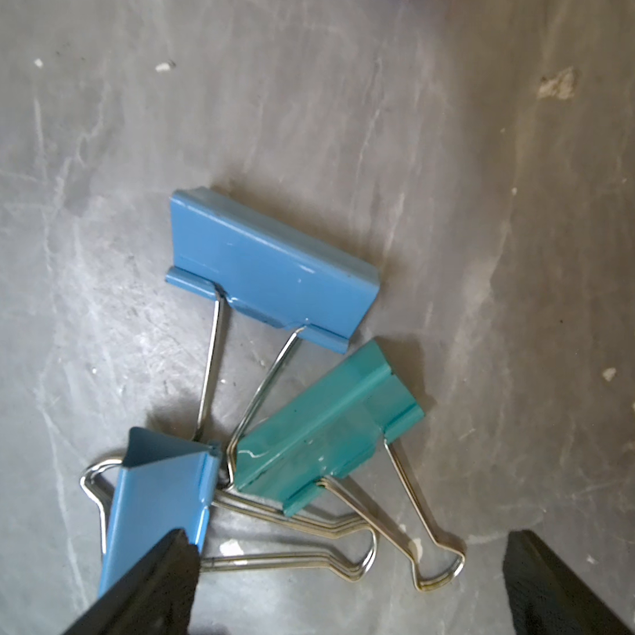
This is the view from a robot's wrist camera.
Measured left/right from the fingertips, the teal clip at (323, 440) sits 0.7cm to the left.
Along the camera's viewing axis, the teal clip at (323, 440) is 11.1cm out.
